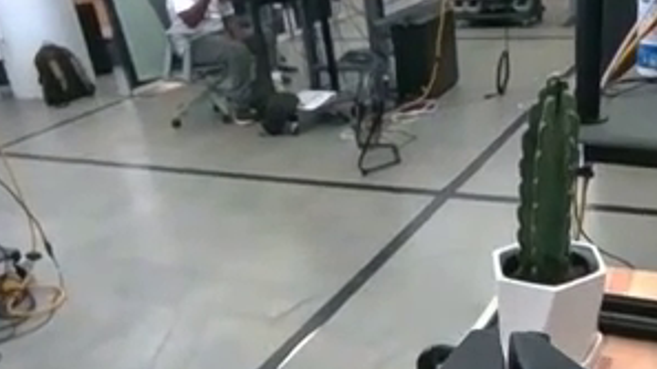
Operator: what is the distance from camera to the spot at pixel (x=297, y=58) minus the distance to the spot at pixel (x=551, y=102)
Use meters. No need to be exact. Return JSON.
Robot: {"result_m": 4.5}
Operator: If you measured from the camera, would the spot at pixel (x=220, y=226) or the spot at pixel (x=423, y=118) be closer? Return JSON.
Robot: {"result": "spot at pixel (x=220, y=226)"}
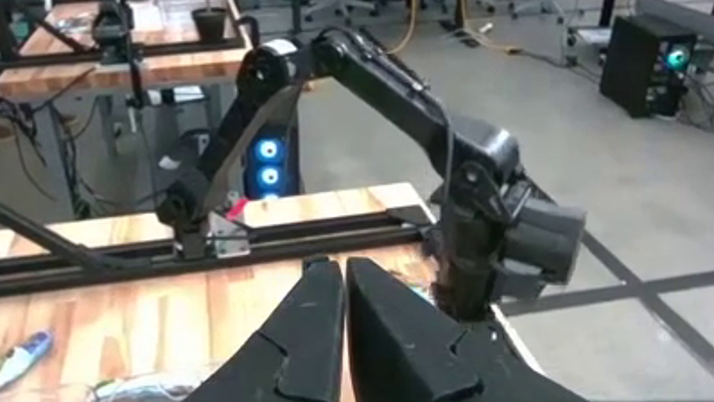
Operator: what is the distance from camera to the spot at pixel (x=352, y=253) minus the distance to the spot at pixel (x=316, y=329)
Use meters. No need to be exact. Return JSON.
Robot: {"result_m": 0.9}
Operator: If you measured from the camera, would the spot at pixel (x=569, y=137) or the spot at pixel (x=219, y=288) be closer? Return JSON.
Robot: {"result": "spot at pixel (x=219, y=288)"}
